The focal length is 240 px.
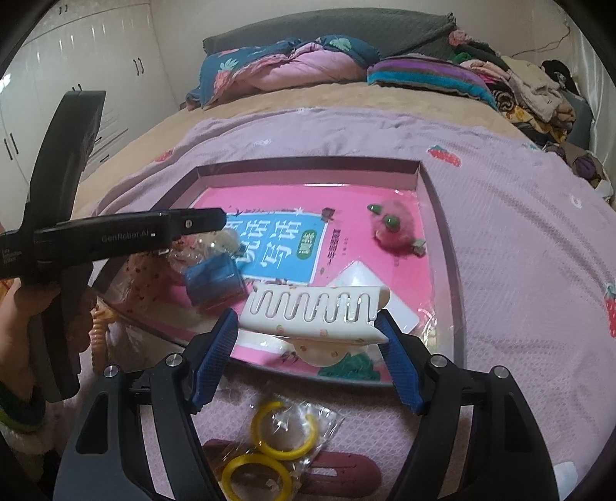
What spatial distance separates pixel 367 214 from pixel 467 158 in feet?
0.761

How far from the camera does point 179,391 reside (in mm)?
61

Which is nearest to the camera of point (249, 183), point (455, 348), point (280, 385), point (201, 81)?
point (455, 348)

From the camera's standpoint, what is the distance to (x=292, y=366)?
138 mm

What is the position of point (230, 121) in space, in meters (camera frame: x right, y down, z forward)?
(-0.202, -0.350, 0.534)

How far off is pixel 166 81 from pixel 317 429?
10.323 feet

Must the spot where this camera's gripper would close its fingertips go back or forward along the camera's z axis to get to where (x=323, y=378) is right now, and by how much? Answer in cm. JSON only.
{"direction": "back", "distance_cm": 2.9}

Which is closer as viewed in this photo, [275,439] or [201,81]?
[275,439]

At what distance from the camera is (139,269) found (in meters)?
0.178

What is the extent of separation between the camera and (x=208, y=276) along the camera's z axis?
0.555ft

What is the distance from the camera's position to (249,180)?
299 mm

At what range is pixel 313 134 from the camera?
39.2cm

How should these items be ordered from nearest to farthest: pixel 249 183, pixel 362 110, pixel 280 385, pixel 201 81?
pixel 280 385, pixel 249 183, pixel 362 110, pixel 201 81

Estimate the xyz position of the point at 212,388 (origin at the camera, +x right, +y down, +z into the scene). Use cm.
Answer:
(-3.6, 5.2, 7.5)

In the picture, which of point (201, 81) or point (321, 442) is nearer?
point (321, 442)

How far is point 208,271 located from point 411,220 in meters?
0.167

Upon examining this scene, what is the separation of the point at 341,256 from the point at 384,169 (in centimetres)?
12.7

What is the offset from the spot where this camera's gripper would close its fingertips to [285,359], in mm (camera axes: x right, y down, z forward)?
(-14, 32, 13)

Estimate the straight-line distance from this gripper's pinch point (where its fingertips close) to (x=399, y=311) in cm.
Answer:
6.0

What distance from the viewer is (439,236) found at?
165 mm

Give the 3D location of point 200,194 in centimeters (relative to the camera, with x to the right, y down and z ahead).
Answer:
(-15.4, -8.6, 31.5)

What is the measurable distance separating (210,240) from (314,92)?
0.882m

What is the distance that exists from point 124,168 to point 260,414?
870mm

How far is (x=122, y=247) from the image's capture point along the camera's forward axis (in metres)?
0.092

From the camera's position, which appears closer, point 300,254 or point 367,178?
point 300,254

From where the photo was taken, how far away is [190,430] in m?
0.046

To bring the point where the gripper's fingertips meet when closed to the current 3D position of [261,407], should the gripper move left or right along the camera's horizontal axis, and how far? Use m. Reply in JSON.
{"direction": "left", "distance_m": 0.027}
